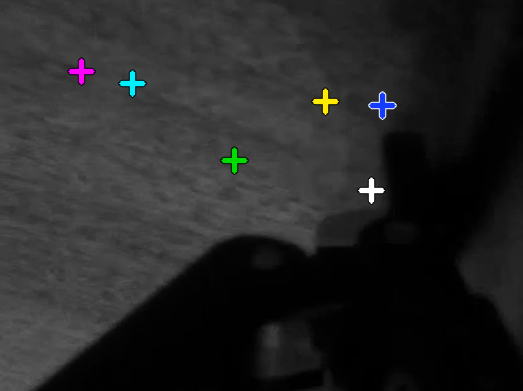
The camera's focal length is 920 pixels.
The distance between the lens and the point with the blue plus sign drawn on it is 19.2 centimeters.
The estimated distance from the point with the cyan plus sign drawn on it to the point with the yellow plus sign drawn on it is 4.1 centimeters.
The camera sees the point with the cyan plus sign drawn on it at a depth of 19.6 centimeters.
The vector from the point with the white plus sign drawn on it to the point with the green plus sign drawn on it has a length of 3.3 centimeters.
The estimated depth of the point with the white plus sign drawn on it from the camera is 21.4 centimeters.
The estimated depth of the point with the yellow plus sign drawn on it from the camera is 19.3 centimeters.
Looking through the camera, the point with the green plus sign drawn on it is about 21.1 centimeters away.
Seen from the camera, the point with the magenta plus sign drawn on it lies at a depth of 19.5 centimeters.
